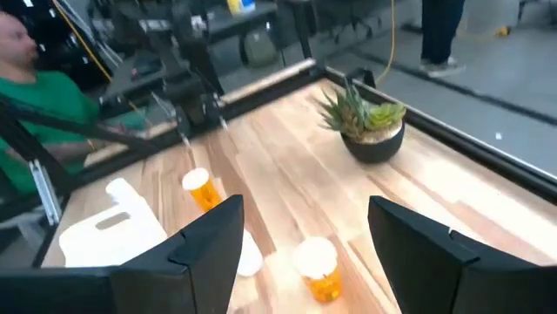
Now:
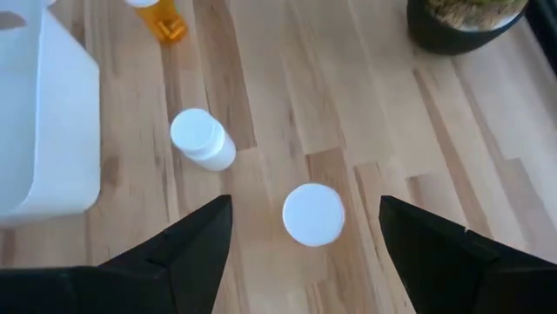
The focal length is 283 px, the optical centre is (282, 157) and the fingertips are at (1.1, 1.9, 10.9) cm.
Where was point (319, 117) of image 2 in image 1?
[314, 218]
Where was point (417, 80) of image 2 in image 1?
[371, 180]
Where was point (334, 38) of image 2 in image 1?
[311, 175]
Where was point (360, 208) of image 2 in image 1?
[363, 268]
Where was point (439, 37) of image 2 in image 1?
[368, 151]
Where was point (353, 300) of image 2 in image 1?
out of view
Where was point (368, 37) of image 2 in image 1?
[332, 168]
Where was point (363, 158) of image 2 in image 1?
[352, 234]
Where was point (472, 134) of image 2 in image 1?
[422, 197]
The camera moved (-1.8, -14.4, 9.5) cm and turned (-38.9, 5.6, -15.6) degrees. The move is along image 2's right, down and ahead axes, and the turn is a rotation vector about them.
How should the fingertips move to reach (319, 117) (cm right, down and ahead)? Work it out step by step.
Match in image 1: (314, 218)
Lens distortion: small
Without the rotation = (314, 218) rotated by (38.9, -5.6, 15.6) degrees = (296, 20)
Shift in y = 20 - 117 = -97 px
Pixels from centre = 20 - 157 = -137 px
Depth = (focal length × move down - pixels from centre × move ahead) / shift = (283 × (-14.4) - (-137) × 9.5) / (-97) = (-4075.2 - (-1301.5)) / (-97) = -2773.7 / (-97) = 28.6 cm
Right of the camera = (x - centre x) × depth / focal length = (319 - 282) × 28.6 / 283 = 3.7 cm
Down from the camera = (y - centre y) × depth / focal length = (117 - 157) × 28.6 / 283 = -4.0 cm
From the fingertips = (right, down, depth) - fingertips = (3.7, -4.0, 28.6) - (1.1, 1.9, 10.9) = (2.6, -5.9, 17.7) cm
Between the fingers? no
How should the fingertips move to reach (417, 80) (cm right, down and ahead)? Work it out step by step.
Match in image 1: (371, 180)
Lens distortion: small
Without the rotation = (371, 180) rotated by (38.9, -5.6, 15.6) degrees = (371, -5)
Shift in y = -5 - 80 = -85 px
Pixels from centre = -5 - 157 = -162 px
Depth = (focal length × move down - pixels from centre × move ahead) / shift = (283 × (-14.4) - (-162) × 9.5) / (-85) = (-4075.2 - (-1539)) / (-85) = -2536.2 / (-85) = 29.8 cm
Right of the camera = (x - centre x) × depth / focal length = (417 - 282) × 29.8 / 283 = 14.2 cm
Down from the camera = (y - centre y) × depth / focal length = (80 - 157) × 29.8 / 283 = -8.1 cm
From the fingertips = (right, down, depth) - fingertips = (14.2, -8.1, 29.8) - (1.1, 1.9, 10.9) = (13.1, -10.0, 18.9) cm
Between the fingers? no
